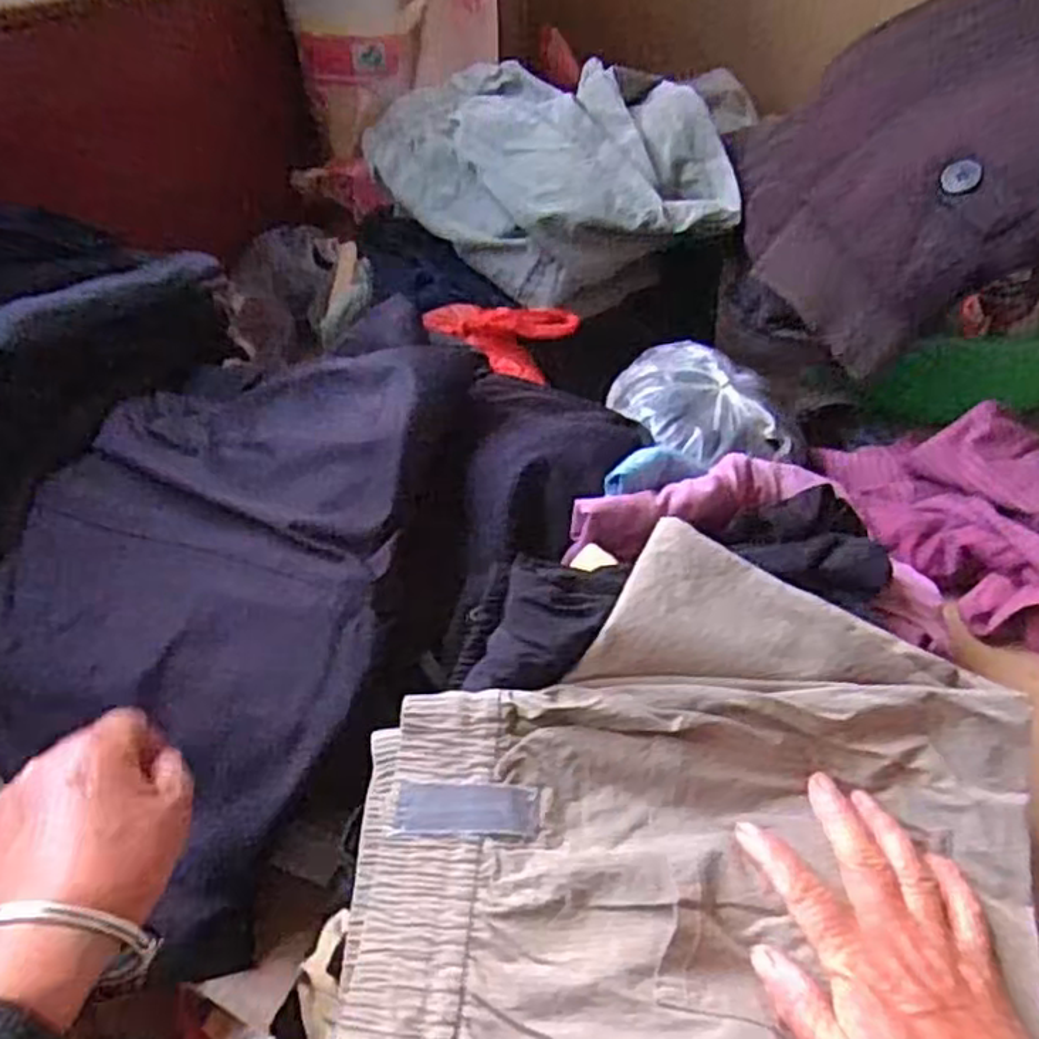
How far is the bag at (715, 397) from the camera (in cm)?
69.4
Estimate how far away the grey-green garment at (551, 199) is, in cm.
81.0
